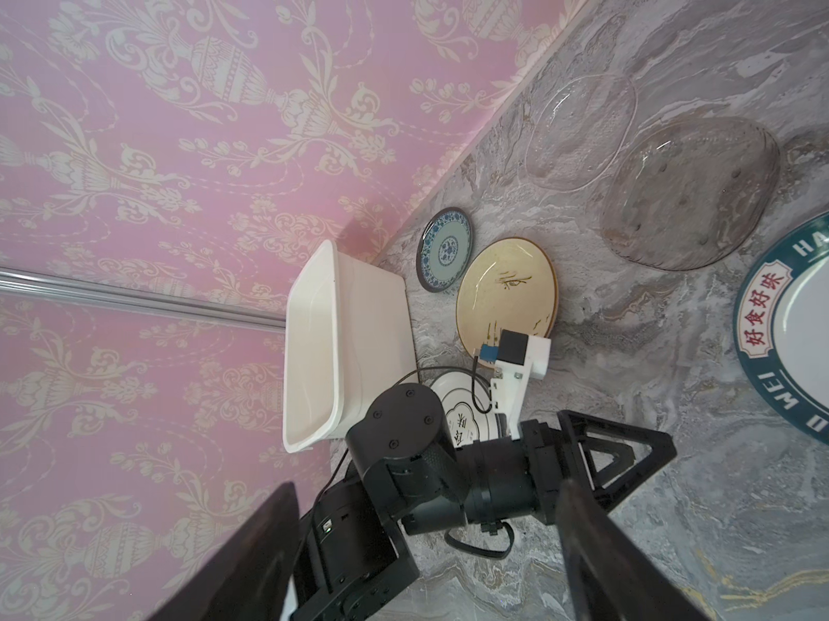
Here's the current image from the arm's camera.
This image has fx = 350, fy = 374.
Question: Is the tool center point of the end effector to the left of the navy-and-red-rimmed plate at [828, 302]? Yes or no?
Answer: Yes.

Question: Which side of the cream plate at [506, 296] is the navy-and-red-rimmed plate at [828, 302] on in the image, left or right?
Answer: Right.

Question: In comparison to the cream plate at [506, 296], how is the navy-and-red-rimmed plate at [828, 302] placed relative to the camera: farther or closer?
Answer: Closer.

